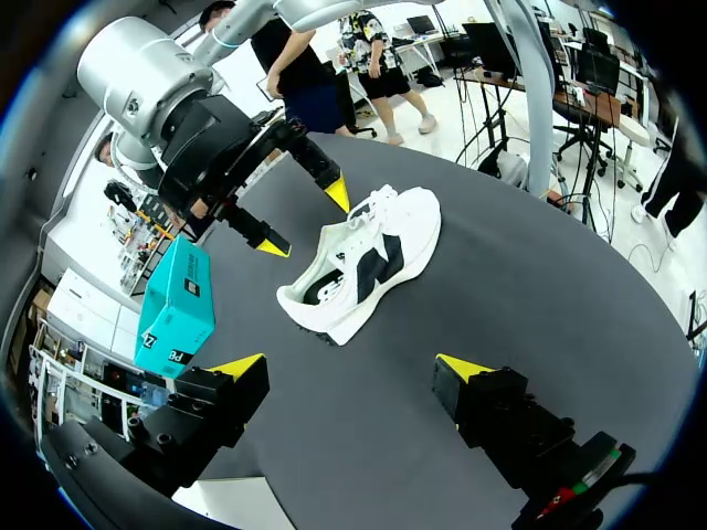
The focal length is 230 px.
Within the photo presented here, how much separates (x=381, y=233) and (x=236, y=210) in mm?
187

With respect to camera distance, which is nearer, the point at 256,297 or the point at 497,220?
the point at 497,220

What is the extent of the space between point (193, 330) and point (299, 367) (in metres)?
0.350

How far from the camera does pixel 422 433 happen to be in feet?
0.737

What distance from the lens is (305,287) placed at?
0.340 m

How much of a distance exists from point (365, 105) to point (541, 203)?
3675 millimetres

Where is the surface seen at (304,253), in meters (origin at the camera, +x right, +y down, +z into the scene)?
(-0.102, -0.037, 0.497)

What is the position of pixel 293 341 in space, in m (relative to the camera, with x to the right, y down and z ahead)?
(-0.103, 0.125, 0.390)

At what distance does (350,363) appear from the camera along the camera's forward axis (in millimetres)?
320

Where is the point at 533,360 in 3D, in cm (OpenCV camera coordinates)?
(21.9, 10.9, 20.3)

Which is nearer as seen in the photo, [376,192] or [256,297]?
[376,192]

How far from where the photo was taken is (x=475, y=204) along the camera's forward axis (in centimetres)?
35.2

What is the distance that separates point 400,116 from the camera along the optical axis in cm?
229.9

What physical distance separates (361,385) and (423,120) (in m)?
2.332

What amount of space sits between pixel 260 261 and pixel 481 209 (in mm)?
518

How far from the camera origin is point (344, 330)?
33.0cm

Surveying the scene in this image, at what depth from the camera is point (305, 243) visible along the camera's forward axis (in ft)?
1.684

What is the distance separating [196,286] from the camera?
57.4cm

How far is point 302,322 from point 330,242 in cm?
11.9

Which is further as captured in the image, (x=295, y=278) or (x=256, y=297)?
(x=256, y=297)

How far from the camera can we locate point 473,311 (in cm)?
27.4

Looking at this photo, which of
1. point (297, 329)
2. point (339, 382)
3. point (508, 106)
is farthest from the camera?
point (508, 106)

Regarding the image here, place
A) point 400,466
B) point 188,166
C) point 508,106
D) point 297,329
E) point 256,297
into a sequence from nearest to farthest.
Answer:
point 188,166
point 400,466
point 297,329
point 256,297
point 508,106
